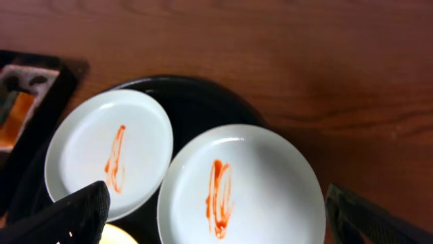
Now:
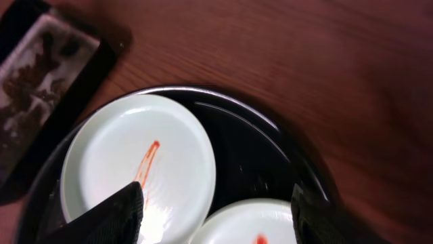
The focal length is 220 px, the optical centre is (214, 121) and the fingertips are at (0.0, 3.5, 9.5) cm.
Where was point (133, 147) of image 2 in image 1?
[104, 135]
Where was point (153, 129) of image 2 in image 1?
[118, 118]
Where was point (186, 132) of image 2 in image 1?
[146, 114]
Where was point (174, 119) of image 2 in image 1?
[135, 107]
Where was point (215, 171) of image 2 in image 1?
[173, 136]
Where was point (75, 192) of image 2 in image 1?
[57, 183]
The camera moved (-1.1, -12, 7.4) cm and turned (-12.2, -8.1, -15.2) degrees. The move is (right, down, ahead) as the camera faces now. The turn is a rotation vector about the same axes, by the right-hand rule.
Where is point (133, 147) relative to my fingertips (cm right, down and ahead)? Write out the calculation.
Same point in image 1: (104, 135)
Lens distortion: small
Without the rotation = (104, 135) rotated by (12.2, 8.1, 15.2) degrees = (145, 64)
Shift in y = 64 - 147 = -83 px
Pixels from centre = 64 - 121 = -57 px
Depth = (focal length × move down - pixels from centre × move ahead) / shift = (220 × (-12) - (-57) × 7.4) / (-83) = (-2640 - (-421.8)) / (-83) = -2218.2 / (-83) = 26.7 cm
Right of the camera = (x - centre x) × depth / focal length = (133 - 214) × 26.7 / 220 = -9.8 cm
Down from the camera = (y - centre y) × depth / focal length = (147 - 121) × 26.7 / 220 = 3.2 cm
From the fingertips = (right, down, depth) - fingertips = (-9.8, 3.2, 26.7) - (0.0, 3.5, 9.5) = (-9.8, -0.3, 17.2) cm
Between the fingers? no
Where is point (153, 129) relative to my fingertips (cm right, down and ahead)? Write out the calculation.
Same point in image 1: (118, 118)
Lens distortion: small
Without the rotation = (118, 118) rotated by (12.2, 8.1, 15.2) degrees = (160, 51)
Shift in y = 51 - 129 = -78 px
Pixels from centre = 51 - 121 = -70 px
Depth = (focal length × move down - pixels from centre × move ahead) / shift = (220 × (-12) - (-70) × 7.4) / (-78) = (-2640 - (-518)) / (-78) = -2122 / (-78) = 27.2 cm
Right of the camera = (x - centre x) × depth / focal length = (153 - 214) × 27.2 / 220 = -7.5 cm
Down from the camera = (y - centre y) × depth / focal length = (129 - 121) × 27.2 / 220 = 1.0 cm
From the fingertips = (right, down, depth) - fingertips = (-7.5, 1.0, 27.2) - (0.0, 3.5, 9.5) = (-7.5, -2.5, 17.7) cm
Between the fingers? no
